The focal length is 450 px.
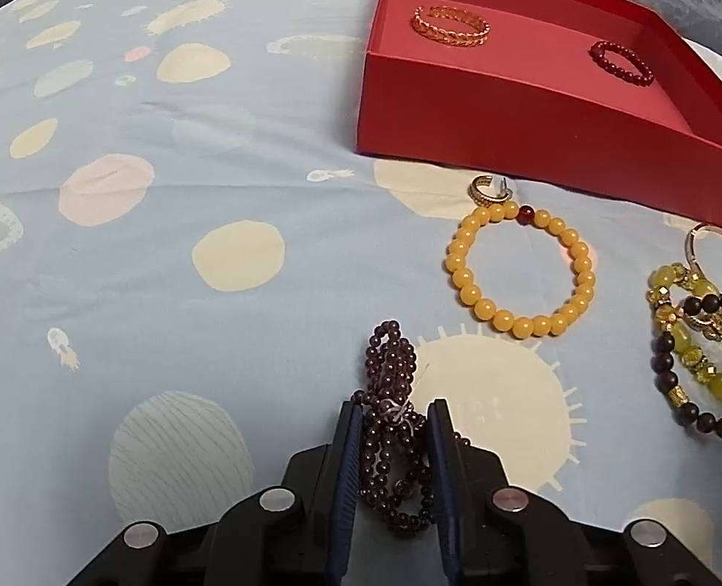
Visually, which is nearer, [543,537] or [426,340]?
[543,537]

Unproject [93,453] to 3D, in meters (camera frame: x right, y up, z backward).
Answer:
(-0.085, -0.050, -0.118)

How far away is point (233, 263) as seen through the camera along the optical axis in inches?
6.34

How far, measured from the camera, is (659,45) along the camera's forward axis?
28.5 cm

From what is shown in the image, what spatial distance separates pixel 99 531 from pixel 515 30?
1.305 ft

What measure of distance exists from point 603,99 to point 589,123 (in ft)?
0.429

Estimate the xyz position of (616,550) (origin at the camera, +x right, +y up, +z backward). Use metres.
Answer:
(0.044, -0.045, -0.060)

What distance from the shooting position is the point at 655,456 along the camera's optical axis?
0.128 meters

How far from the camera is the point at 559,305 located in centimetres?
16.1

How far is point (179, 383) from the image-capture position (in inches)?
5.30

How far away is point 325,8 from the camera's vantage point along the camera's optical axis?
0.969 feet

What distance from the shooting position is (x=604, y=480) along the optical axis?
124 mm

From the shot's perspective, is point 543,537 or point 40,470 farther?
point 40,470

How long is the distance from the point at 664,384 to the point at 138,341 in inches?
7.57

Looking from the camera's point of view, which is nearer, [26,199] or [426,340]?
[426,340]

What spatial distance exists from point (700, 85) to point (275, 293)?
1.075ft

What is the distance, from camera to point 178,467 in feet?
0.394
